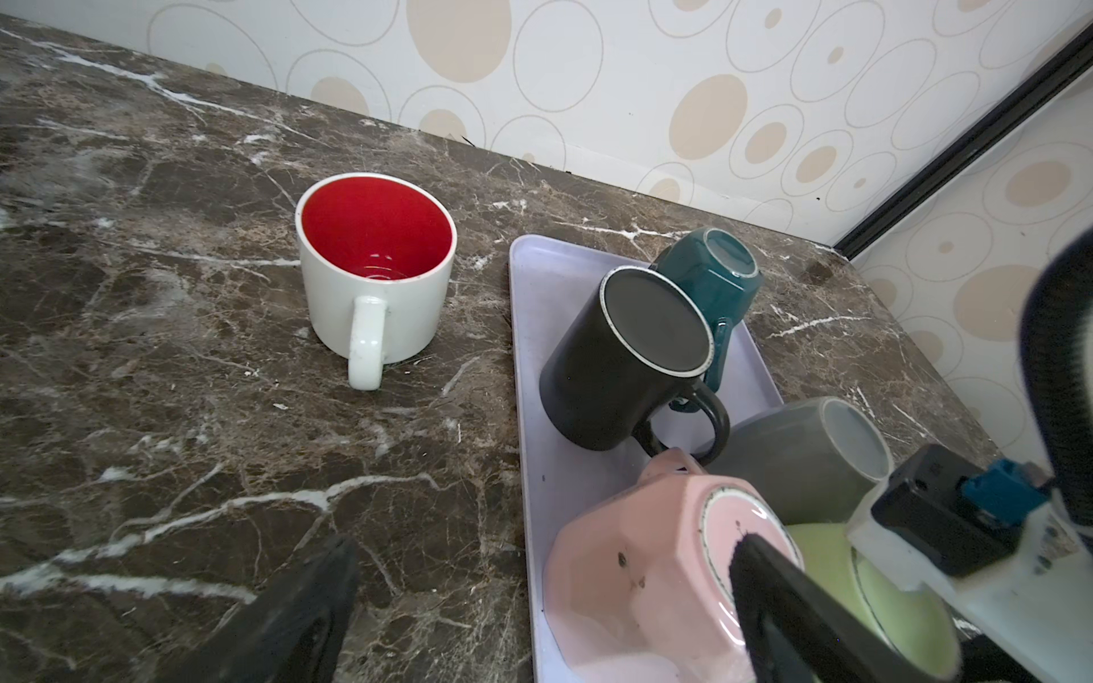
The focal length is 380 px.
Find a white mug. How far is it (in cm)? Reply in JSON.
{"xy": [373, 226], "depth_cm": 25.6}
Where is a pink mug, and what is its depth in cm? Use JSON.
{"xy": [635, 579], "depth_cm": 14.7}
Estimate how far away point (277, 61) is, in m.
0.388
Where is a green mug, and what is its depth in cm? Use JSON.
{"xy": [707, 262], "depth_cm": 26.3}
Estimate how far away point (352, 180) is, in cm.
22.8
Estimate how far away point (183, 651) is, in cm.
15.7
